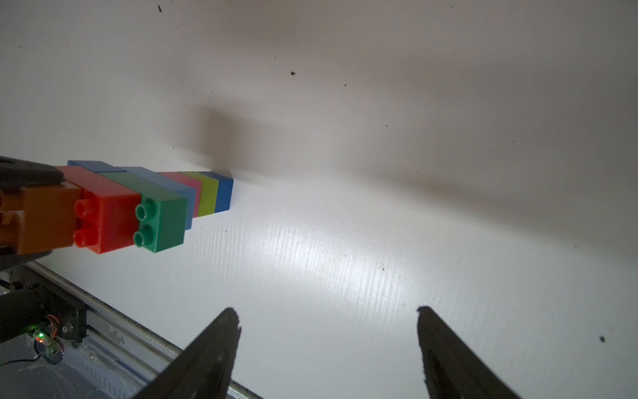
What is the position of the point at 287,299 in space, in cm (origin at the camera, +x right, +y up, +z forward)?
(-3.4, -9.5, 22.1)

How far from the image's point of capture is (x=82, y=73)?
283 millimetres

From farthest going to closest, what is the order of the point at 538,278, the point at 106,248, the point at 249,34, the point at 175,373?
the point at 249,34
the point at 538,278
the point at 106,248
the point at 175,373

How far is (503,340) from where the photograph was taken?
0.166 m

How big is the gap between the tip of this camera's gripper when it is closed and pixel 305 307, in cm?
13.1

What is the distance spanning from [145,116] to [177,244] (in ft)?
0.615

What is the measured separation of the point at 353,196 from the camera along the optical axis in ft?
0.624

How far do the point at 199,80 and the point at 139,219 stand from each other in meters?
0.155

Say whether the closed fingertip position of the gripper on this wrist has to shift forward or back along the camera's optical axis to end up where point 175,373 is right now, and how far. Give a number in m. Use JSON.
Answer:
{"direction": "back", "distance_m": 0.030}

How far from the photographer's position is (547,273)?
153mm

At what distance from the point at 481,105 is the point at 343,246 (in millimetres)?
142

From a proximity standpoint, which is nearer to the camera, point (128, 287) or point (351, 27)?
point (351, 27)

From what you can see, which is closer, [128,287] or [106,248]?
[106,248]

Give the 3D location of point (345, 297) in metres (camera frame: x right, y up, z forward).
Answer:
(0.021, -0.085, 0.202)

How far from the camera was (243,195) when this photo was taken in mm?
225

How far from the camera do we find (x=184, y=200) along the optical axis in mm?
151

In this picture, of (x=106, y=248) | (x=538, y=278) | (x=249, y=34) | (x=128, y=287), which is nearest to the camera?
(x=106, y=248)

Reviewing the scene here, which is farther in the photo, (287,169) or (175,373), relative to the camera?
(287,169)

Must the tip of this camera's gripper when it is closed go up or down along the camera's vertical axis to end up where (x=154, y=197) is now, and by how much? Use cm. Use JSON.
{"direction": "up", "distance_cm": 5.0}

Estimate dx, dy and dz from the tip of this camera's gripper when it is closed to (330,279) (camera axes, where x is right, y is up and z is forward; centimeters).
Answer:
(0.7, -2.0, 10.9)

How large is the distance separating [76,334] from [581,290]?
1.921 ft

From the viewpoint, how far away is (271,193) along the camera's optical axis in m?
0.215

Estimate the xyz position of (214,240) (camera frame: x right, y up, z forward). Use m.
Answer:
(-0.117, -0.044, 0.242)

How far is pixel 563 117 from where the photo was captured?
14.3 cm

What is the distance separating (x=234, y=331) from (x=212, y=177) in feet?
0.498

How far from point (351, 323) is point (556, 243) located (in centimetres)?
16.1

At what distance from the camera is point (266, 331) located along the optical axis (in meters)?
0.233
